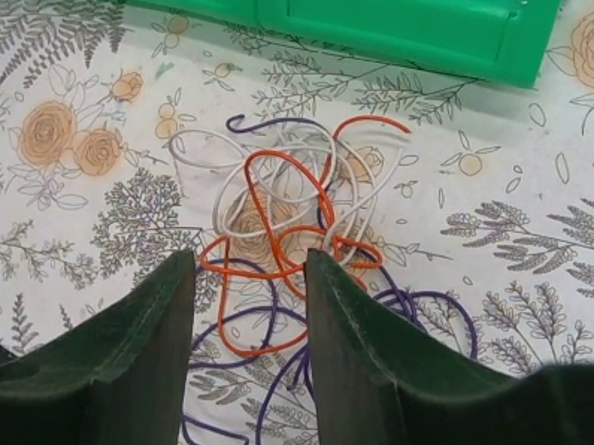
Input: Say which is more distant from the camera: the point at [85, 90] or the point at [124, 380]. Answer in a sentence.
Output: Looking at the point at [85, 90] and the point at [124, 380], the one further back is the point at [85, 90].
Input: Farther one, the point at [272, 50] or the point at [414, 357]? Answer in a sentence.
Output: Depth comparison of the point at [272, 50] and the point at [414, 357]: the farther is the point at [272, 50].
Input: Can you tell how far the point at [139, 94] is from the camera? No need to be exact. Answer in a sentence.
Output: Measured from the camera, the point at [139, 94] is 311 mm away.
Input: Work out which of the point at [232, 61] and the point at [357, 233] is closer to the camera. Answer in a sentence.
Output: Measured from the camera, the closer of the point at [232, 61] and the point at [357, 233] is the point at [357, 233].
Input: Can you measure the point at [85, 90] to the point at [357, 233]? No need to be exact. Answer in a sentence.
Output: Measured in 3D, the distance from the point at [85, 90] to the point at [357, 233] is 179 mm.
